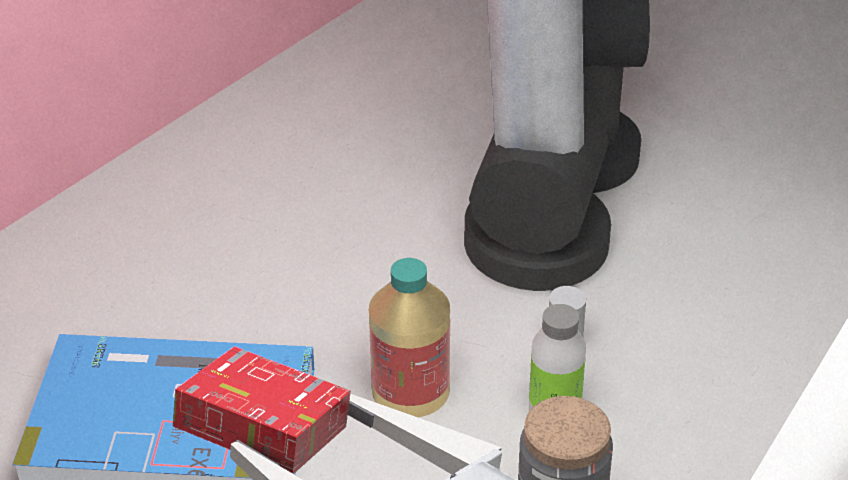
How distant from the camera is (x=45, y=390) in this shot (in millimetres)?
1372

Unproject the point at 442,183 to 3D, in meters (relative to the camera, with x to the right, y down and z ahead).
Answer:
(0.019, -0.057, 1.632)

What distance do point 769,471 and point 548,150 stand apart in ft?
2.091

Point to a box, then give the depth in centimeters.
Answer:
[261,408], 97.8 centimeters

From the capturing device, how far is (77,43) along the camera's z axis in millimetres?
1556

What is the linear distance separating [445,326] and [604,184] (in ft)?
1.117

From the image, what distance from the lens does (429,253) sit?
1.549 meters

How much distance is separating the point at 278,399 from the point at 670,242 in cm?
66.5

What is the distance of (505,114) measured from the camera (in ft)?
4.674

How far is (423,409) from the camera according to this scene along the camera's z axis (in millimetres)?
1380

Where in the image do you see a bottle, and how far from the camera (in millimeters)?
(410, 341), 1325 millimeters

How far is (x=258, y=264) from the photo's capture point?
1539 millimetres

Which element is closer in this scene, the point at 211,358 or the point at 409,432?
the point at 409,432

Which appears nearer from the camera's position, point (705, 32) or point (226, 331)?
point (226, 331)

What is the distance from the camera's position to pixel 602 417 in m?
1.228

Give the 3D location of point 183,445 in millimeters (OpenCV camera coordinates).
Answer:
(-198, 169, 1323)

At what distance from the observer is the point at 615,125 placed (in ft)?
5.282

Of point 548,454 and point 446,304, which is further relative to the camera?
point 446,304

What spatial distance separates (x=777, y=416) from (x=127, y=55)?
72.9 cm
